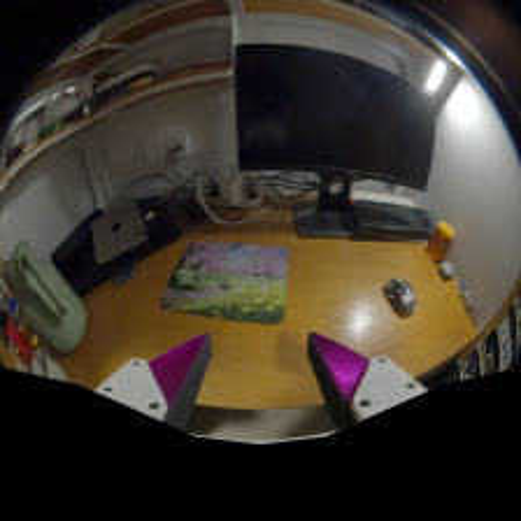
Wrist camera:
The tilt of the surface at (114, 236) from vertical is 83 deg.
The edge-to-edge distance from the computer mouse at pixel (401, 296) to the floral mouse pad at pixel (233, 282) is 23.5 centimetres.
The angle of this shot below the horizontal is 45 deg.
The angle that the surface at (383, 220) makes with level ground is 14 deg.
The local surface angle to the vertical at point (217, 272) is 89 deg.
